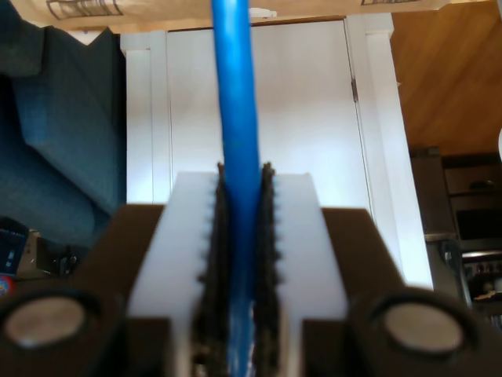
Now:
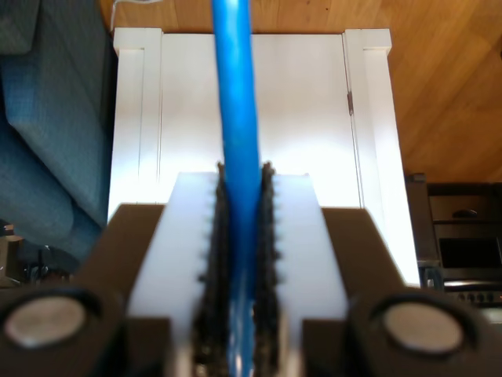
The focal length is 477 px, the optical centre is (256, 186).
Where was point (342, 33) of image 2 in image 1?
[343, 19]
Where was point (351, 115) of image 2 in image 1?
[356, 102]
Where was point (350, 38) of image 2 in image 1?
[352, 24]
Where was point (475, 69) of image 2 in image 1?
[482, 44]
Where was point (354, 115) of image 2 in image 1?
[359, 101]
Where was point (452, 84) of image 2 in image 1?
[459, 60]
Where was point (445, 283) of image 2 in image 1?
[463, 255]
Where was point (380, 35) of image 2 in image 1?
[381, 19]
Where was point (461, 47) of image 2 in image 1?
[465, 24]
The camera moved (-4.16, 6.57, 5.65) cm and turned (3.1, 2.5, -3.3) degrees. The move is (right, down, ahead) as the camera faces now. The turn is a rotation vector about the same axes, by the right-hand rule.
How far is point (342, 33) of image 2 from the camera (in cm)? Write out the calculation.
In image 1: (343, 19)
Lens distortion: small
Without the rotation = (343, 19) rotated by (-3.1, -2.5, 3.3) degrees = (329, 53)
Disparity in y = 53 - 33 = 20 px
Pixels from centre = 53 - 186 = -133 px
Depth = (focal length × move down - pixels from centre × move ahead) / disparity = (477 × 6.57 - (-133) × 5.65) / 20 = (3133.89 - (-751.45)) / 20 = 3885.34 / 20 = 194.3 cm
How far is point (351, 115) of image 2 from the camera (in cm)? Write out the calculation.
In image 1: (356, 102)
Lens distortion: small
Without the rotation = (356, 102) rotated by (-3.1, -2.5, 3.3) degrees = (338, 134)
Disparity in y = 134 - 115 = 19 px
Pixels from centre = 134 - 186 = -52 px
Depth = (focal length × move down - pixels from centre × move ahead) / disparity = (477 × 6.57 - (-52) × 5.65) / 19 = (3133.89 - (-293.8)) / 19 = 3427.69 / 19 = 180.4 cm
